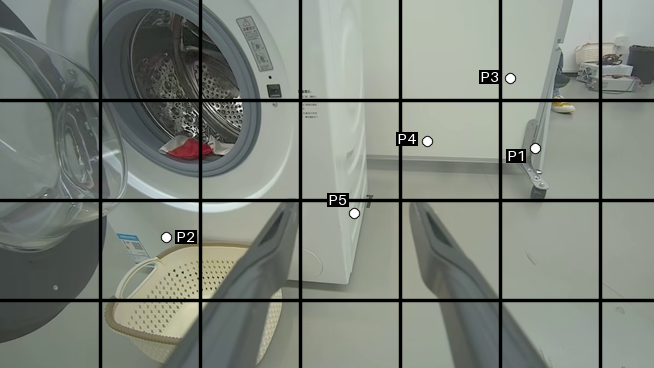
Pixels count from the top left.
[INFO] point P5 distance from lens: 73 centimetres
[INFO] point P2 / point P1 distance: 122 centimetres
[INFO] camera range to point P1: 99 centimetres
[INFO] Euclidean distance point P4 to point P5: 54 centimetres
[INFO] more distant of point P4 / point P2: point P4
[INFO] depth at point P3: 94 centimetres
